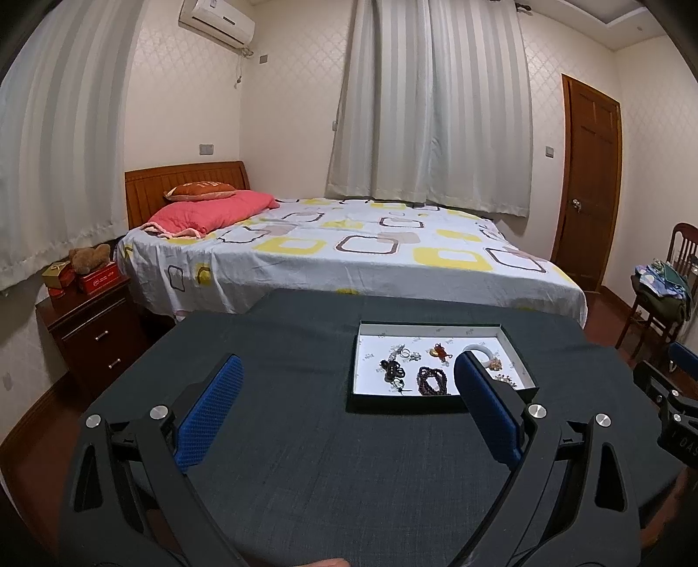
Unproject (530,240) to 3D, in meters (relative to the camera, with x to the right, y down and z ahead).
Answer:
(1.574, -0.363, 1.944)

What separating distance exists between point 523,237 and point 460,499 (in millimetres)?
2281

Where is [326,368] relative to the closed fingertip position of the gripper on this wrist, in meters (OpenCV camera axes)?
(-0.041, 0.123, 0.339)

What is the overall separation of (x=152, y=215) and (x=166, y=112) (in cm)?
72.8

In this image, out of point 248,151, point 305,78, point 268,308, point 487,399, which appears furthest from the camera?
point 248,151

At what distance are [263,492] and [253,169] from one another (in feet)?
8.009

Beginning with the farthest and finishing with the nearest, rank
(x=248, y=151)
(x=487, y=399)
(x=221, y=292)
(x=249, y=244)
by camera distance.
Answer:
(x=248, y=151) → (x=249, y=244) → (x=221, y=292) → (x=487, y=399)

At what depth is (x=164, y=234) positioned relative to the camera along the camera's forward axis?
41.78 inches

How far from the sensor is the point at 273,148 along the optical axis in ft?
6.822

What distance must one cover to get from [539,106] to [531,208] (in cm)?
93.2

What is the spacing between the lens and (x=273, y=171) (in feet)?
7.089

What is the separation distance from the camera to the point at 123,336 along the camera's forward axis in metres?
0.843

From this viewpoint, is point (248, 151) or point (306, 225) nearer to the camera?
point (306, 225)

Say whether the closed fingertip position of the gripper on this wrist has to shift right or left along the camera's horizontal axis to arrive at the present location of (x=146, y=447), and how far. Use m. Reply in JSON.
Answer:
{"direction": "left", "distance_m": 0.056}

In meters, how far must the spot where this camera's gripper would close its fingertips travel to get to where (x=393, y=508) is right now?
0.260

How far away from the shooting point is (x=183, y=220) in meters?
1.147

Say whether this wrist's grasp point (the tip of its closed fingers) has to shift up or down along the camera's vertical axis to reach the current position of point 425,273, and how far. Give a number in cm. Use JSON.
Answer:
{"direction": "up", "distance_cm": 5.9}

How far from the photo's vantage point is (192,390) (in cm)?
7.9

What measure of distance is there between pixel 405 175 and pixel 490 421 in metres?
2.069

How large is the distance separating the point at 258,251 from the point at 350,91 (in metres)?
1.637

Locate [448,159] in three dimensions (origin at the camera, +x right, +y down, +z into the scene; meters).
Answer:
(0.740, -0.918, 1.776)

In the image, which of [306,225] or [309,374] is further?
[306,225]

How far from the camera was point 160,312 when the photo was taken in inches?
39.70

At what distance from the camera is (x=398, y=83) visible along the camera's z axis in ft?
5.334

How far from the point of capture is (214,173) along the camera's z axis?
1.790 m

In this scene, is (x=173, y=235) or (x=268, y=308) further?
(x=173, y=235)

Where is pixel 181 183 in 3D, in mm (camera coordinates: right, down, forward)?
(-1120, -652, 1453)
